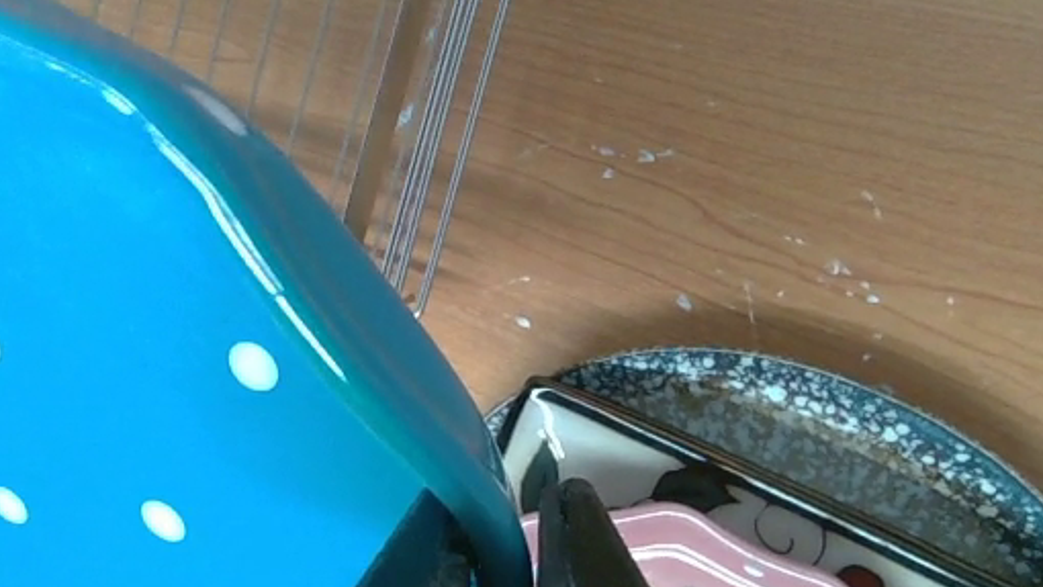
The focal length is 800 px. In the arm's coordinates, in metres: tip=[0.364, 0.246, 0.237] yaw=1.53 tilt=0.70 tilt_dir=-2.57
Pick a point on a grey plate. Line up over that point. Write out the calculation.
Grey plate: at (823, 430)
Where the gripper would land: (768, 367)
Gap right in the picture ≈ 0.016 m
Gap up in the picture ≈ -0.022 m
Picture right, in the arm's axes = (cos(yaw), sin(yaw)) = (cos(1.53), sin(1.53)) = (0.041, 0.999)
Picture up, in the arm's axes = (-sin(yaw), cos(yaw)) = (-0.999, 0.041)
Move = gap right * picture right + gap up * picture up = 0.016 * (0.041, 0.999) + (-0.022) * (-0.999, 0.041) = (0.023, 0.015) m
New position = tip + move = (0.364, 0.246) + (0.023, 0.015) = (0.387, 0.261) m
Length of the move = sqrt(0.023^2 + 0.015^2) = 0.027 m
Already lined up (within 0.02 m)? 0.027 >= 0.02, so no
